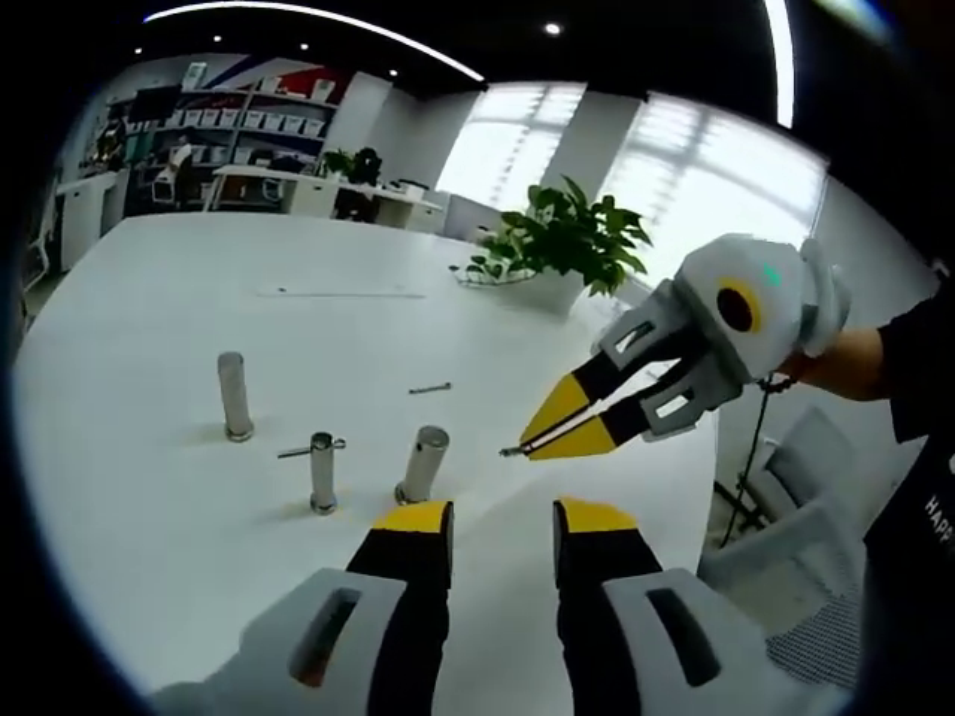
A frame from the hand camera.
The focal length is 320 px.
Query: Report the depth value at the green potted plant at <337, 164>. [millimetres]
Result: About 2544 mm.
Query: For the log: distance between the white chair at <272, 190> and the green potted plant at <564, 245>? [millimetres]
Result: About 4149 mm.
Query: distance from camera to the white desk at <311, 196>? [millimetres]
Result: About 2145 mm.
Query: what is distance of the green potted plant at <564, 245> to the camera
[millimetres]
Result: About 743 mm.
